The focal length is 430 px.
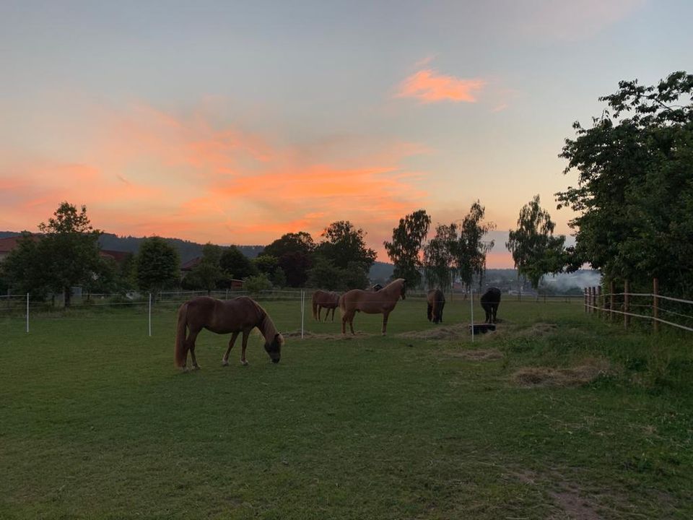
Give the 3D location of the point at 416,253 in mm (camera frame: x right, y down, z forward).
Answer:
(9269, -903, 57156)

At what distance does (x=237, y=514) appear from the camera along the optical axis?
301 cm

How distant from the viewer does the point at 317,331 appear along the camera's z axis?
16094mm

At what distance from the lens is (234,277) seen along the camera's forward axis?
199ft

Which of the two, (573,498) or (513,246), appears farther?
(513,246)

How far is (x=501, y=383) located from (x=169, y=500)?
5.24m

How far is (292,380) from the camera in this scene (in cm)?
742

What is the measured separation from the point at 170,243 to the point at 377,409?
39.2 meters

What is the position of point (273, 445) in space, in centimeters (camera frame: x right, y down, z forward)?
(-73, 187, 436)

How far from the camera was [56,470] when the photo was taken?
388 centimetres

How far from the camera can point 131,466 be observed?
392cm

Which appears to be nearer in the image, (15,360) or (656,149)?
(15,360)

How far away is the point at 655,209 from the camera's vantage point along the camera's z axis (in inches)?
376

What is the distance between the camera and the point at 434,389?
6.61 meters

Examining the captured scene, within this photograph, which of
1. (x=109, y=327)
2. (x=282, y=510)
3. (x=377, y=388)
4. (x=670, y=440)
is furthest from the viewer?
(x=109, y=327)

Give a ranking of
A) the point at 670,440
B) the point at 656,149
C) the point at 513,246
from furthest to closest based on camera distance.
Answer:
the point at 513,246, the point at 656,149, the point at 670,440

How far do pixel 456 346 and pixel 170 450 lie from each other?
27.0 feet

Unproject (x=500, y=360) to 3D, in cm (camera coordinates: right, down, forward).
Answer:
(314, 205, 885)

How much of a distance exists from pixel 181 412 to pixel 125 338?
9.21m

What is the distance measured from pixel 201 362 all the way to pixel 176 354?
1.18 m

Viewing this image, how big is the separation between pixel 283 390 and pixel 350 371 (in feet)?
5.69

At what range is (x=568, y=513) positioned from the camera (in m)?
2.98

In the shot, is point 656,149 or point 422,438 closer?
point 422,438
